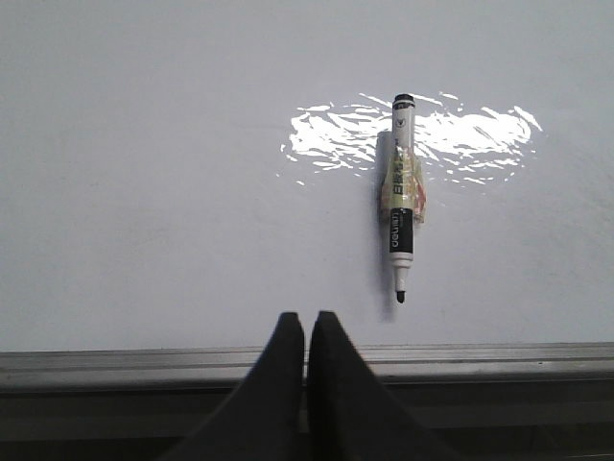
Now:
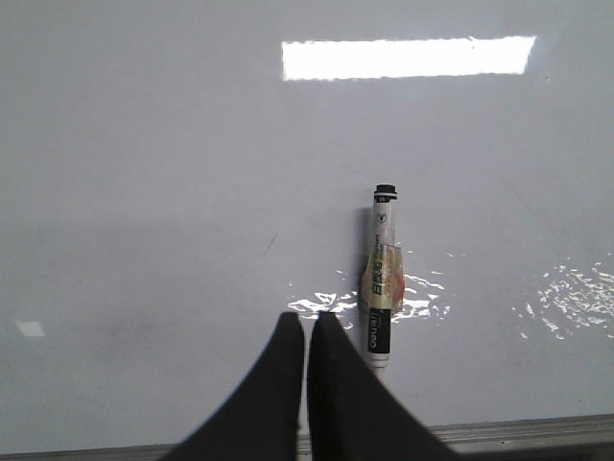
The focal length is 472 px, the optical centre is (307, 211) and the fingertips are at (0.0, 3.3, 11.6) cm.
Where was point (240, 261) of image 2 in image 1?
[257, 172]
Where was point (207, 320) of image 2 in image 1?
[222, 226]
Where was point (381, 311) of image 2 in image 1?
[403, 210]
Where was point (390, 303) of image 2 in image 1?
[412, 204]
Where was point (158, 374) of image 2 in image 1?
[167, 277]
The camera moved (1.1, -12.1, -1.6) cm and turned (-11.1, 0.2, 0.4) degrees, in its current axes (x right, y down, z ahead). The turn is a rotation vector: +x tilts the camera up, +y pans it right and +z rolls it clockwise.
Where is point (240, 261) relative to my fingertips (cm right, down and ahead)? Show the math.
Same point in image 1: (257, 172)
Lens distortion: small
Corrected for the turn = (257, 172) rotated by (11.1, -0.2, -0.4) degrees = (253, 78)
Shift in y = 78 - 261 = -183 px
Pixels from centre = 78 - 211 = -133 px
Depth = (focal length * move down - pixels from centre * move ahead) / shift = (472 * (-12.1) - (-133) * (-1.6)) / (-183) = (-5711.2 - 212.8) / (-183) = -5924 / (-183) = 32.4 cm
Right of the camera = (x - centre x) * depth / focal length = (240 - 307) * 32.4 / 472 = -4.6 cm
Down from the camera = (y - centre y) * depth / focal length = (261 - 211) * 32.4 / 472 = 3.4 cm
Offset = (right, down, depth) - fingertips = (-4.6, 3.4, 32.4) - (0.0, 3.3, 11.6) = (-4.6, 0.1, 20.8) cm
Between the fingers? no
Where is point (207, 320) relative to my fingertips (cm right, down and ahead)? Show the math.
Same point in image 1: (222, 226)
Lens distortion: small
Corrected for the turn = (222, 226) rotated by (11.1, -0.2, -0.4) degrees = (219, 134)
Shift in y = 134 - 320 = -186 px
Pixels from centre = 134 - 211 = -77 px
Depth = (focal length * move down - pixels from centre * move ahead) / shift = (472 * (-12.1) - (-77) * (-1.6)) / (-186) = (-5711.2 - 123.2) / (-186) = -5834.4 / (-186) = 31.4 cm
Right of the camera = (x - centre x) * depth / focal length = (207 - 307) * 31.4 / 472 = -6.7 cm
Down from the camera = (y - centre y) * depth / focal length = (320 - 211) * 31.4 / 472 = 7.3 cm
Offset = (right, down, depth) - fingertips = (-6.7, 7.3, 31.4) - (0.0, 3.3, 11.6) = (-6.7, 4.0, 19.8) cm
Between the fingers? no
